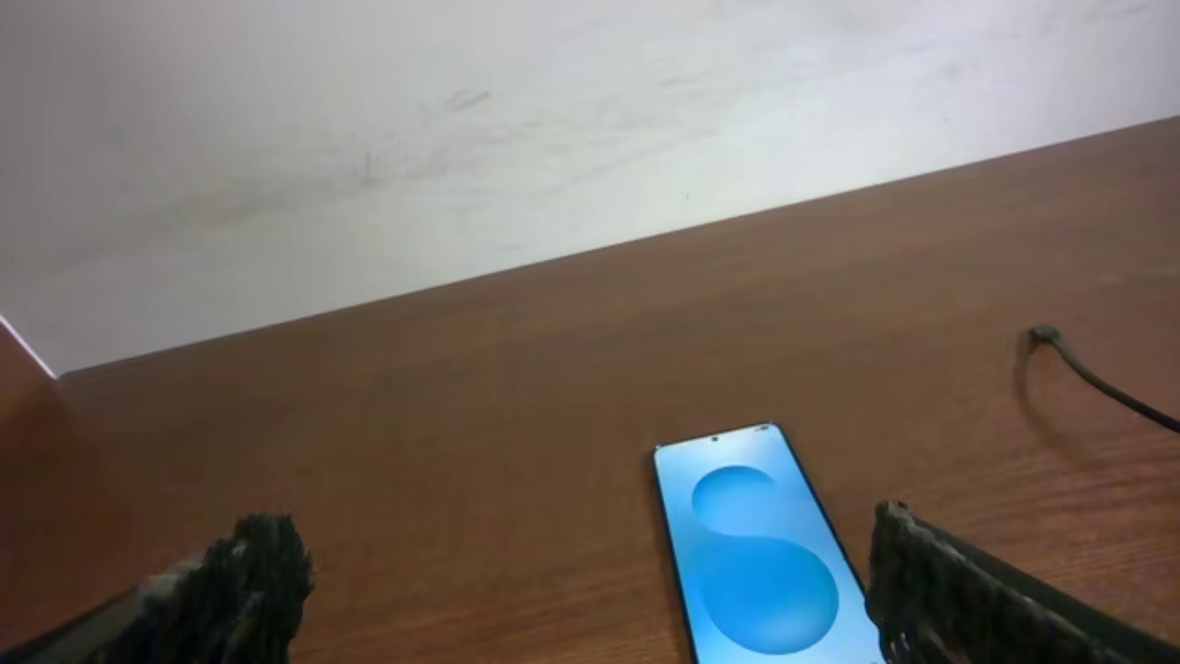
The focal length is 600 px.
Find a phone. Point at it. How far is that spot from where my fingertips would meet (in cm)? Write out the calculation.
Where the fingertips would meet: at (585, 545), depth ≈ 9.5 cm
Phone: at (771, 592), depth ≈ 25.5 cm
Ahead = object depth - fingertip depth = 25.5 - 9.5 = 16.0 cm
Right of the fingertips ≈ 7.8 cm
Down from the fingertips ≈ 7.7 cm
Total distance = sqrt(ahead^2 + right^2 + down^2) = sqrt(16.0^2 + 7.8^2 + 7.7^2) = 19.4 cm
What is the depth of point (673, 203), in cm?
61.2
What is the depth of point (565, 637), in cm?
26.6
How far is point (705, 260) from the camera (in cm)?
55.2
